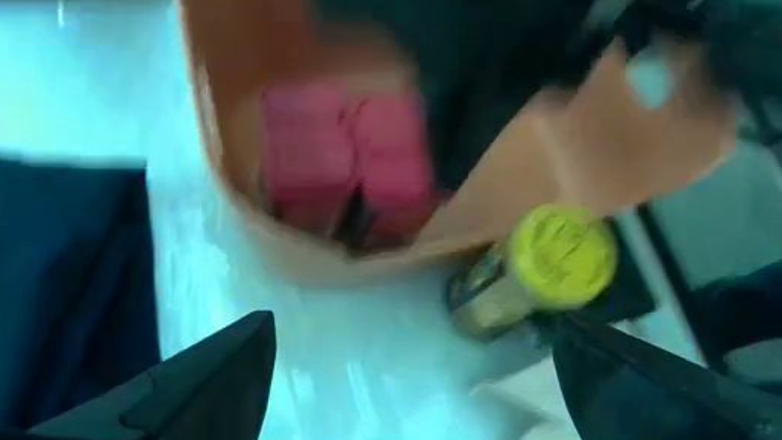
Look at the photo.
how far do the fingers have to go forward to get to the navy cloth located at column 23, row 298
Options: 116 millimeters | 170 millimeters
116 millimeters

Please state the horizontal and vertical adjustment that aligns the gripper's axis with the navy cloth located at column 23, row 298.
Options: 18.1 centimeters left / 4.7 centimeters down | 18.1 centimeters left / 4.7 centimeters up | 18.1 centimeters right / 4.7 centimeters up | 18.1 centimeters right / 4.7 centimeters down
18.1 centimeters left / 4.7 centimeters down

